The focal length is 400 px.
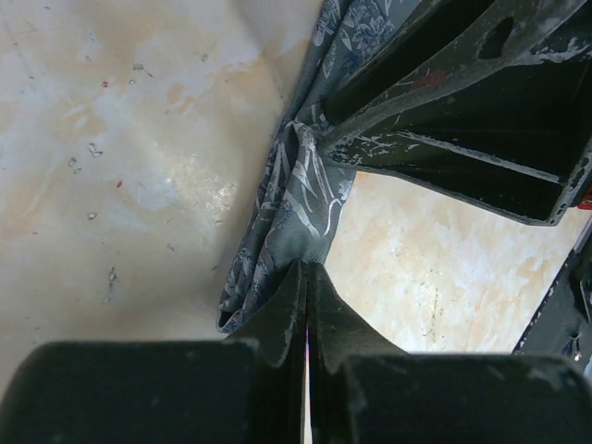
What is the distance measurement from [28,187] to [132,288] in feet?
0.135

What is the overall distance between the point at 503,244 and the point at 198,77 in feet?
0.730

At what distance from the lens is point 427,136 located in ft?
0.384

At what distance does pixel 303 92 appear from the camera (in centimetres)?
15.5

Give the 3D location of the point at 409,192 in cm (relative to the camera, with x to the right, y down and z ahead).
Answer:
(5.7, -1.5, 20.0)

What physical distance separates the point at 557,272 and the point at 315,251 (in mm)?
266

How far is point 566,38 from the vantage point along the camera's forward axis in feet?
0.238

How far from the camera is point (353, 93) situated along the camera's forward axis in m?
0.142

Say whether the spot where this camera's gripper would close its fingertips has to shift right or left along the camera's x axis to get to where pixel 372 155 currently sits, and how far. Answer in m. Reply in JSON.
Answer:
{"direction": "right", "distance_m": 0.022}

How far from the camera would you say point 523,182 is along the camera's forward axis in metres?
0.122

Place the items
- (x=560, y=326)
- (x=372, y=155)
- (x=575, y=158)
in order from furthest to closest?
(x=560, y=326)
(x=372, y=155)
(x=575, y=158)

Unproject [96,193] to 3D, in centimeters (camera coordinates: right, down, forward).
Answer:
(-5.9, -0.8, 11.9)

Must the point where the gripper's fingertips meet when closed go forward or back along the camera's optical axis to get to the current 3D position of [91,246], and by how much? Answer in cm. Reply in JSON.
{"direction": "back", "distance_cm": 3.0}

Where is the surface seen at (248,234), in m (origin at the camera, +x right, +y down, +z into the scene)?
(-0.017, 0.004, 0.145)

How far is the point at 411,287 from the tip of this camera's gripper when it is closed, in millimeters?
83

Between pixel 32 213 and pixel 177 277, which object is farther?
pixel 177 277

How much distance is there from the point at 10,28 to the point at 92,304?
0.255ft

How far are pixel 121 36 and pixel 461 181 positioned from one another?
0.377 feet

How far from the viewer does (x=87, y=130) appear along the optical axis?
11.6 centimetres

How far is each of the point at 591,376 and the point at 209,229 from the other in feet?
1.377

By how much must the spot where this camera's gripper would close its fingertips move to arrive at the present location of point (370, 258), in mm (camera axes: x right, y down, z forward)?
(31, -2, 39)

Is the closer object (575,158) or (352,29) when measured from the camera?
(575,158)

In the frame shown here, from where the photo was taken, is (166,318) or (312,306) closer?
(312,306)

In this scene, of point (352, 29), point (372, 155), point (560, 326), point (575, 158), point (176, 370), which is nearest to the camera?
point (176, 370)

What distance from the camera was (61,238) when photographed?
0.115 m

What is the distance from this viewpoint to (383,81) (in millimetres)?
136

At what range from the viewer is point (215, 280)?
144 millimetres
